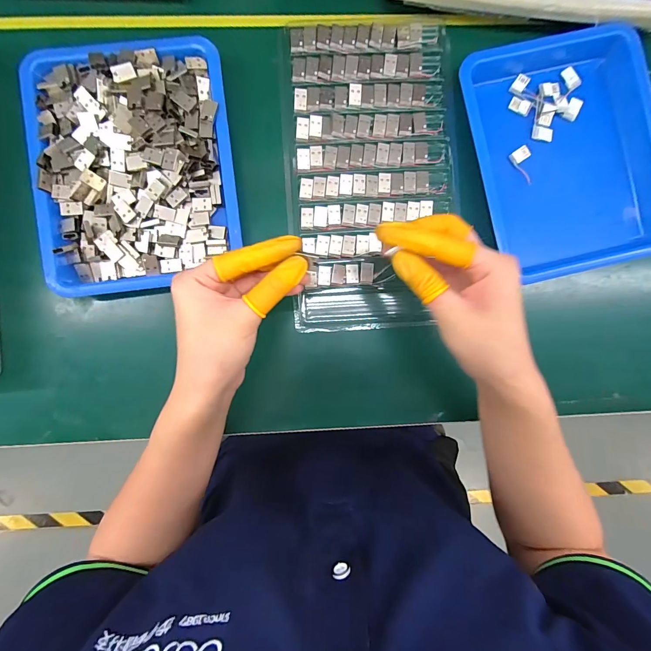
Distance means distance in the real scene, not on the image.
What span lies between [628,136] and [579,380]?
0.243 metres

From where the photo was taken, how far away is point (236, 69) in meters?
0.334

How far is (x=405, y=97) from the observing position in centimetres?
33.0

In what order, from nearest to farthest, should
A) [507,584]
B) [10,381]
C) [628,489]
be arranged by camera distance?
[507,584], [10,381], [628,489]

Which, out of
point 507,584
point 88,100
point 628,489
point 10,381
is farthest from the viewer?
point 628,489

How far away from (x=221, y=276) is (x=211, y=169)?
0.139 meters

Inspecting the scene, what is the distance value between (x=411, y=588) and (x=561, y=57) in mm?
465

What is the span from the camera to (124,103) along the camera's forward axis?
0.292 m

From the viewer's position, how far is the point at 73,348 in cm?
33.1

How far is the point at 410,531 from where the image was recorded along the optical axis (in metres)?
0.233

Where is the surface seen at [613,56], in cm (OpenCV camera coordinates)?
(27.4, -25.5, 32.7)

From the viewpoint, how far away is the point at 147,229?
1.015 feet

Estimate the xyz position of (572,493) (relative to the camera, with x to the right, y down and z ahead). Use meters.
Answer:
(0.204, 0.139, 0.284)

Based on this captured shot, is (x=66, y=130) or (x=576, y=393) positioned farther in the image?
(x=576, y=393)

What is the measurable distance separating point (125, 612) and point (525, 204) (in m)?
0.443

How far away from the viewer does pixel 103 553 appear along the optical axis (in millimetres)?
281

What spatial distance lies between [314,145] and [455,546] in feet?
1.130

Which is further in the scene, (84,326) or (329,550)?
(84,326)

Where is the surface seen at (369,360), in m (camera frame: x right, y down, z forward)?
(0.051, 0.041, 0.403)

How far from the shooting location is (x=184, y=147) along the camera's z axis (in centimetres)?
30.3

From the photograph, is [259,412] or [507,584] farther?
[259,412]

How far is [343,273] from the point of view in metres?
0.329

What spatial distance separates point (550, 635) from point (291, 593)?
5.88 inches
